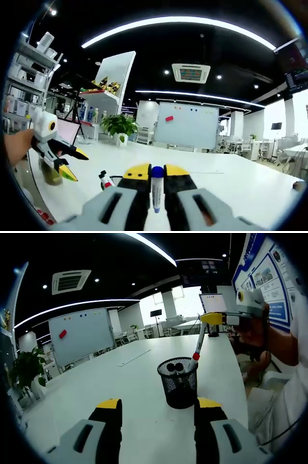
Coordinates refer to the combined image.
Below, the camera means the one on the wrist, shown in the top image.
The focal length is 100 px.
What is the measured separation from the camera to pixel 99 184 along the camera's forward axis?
9.75 inches

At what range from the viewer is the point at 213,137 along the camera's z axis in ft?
4.108

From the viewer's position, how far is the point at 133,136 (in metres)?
3.742

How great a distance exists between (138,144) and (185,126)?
675mm

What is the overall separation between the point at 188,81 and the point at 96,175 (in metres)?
3.120

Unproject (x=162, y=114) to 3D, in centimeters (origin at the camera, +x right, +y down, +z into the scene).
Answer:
(5.2, -1.2, 146.5)

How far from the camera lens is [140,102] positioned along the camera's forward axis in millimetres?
5754

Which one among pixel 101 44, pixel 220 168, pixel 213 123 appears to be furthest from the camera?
pixel 101 44

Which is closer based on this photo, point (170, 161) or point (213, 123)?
point (170, 161)

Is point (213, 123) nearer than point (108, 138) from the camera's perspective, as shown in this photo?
No

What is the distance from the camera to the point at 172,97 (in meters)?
5.315

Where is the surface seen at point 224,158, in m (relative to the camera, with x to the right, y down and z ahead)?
(0.606, 0.405, 0.737)

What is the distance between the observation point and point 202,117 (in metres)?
1.327

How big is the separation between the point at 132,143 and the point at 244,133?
22.916 ft

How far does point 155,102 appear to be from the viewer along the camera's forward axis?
217.19 inches

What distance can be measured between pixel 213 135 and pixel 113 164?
1.282m

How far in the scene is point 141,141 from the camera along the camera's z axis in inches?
148.50

